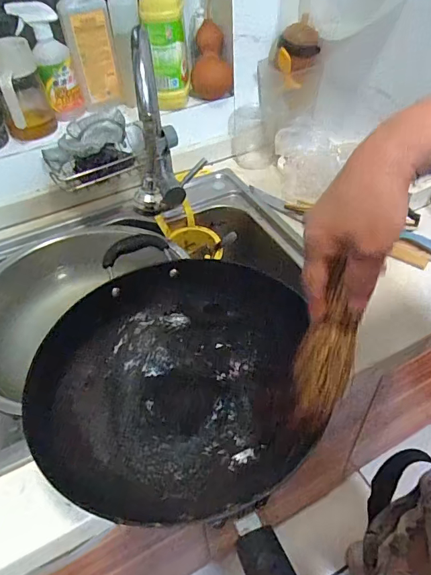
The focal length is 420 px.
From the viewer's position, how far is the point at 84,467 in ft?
1.56

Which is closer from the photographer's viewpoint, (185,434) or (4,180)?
(185,434)

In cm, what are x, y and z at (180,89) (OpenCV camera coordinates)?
(-6.8, -39.3, 81.0)

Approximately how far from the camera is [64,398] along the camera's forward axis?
52.5 centimetres

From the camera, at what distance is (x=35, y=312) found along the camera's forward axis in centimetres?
72.1

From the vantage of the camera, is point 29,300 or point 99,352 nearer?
point 99,352

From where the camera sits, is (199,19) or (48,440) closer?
(48,440)

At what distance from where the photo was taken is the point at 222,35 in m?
0.83

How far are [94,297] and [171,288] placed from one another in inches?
4.20

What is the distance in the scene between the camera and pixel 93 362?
1.839ft

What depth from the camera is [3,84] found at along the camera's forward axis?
691mm

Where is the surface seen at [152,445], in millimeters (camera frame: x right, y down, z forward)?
(-73, 183, 508)

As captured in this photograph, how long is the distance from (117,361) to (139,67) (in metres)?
0.39

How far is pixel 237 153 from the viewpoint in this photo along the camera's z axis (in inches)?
38.58

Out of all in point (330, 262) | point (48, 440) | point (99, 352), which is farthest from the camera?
point (99, 352)

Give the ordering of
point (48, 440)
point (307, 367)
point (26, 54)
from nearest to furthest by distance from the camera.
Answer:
1. point (307, 367)
2. point (48, 440)
3. point (26, 54)

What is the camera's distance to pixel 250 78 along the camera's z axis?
89.2cm

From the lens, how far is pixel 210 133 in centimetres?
92.5

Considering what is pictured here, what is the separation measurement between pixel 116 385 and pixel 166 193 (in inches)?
13.87

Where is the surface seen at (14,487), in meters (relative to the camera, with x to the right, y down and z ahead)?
(-0.230, 0.227, 0.501)

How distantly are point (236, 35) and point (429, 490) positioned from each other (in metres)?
0.85

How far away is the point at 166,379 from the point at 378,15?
0.65m

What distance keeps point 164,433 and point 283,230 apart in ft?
1.39
